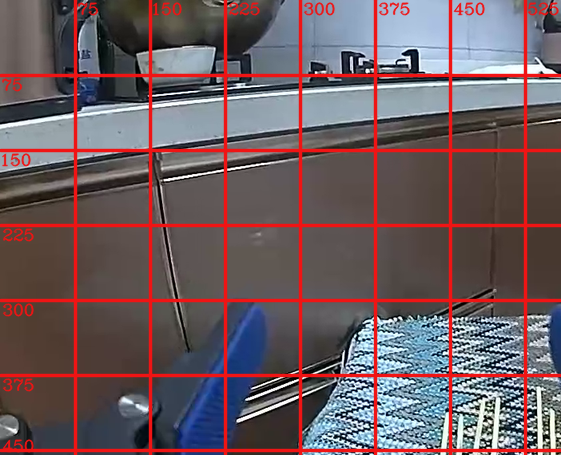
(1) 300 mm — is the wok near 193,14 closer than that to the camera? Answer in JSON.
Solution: {"value": false}
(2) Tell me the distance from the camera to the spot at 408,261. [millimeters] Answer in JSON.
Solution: {"value_mm": 723}
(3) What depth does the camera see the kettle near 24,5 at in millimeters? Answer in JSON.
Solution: {"value_mm": 444}
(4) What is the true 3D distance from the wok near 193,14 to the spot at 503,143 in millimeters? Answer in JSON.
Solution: {"value_mm": 552}
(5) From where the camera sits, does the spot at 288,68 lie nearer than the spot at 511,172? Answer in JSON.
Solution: {"value": false}
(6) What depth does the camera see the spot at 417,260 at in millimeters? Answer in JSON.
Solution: {"value_mm": 732}
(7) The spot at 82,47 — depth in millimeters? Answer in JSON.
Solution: {"value_mm": 698}
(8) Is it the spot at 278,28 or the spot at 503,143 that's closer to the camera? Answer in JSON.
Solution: {"value": "spot at 503,143"}
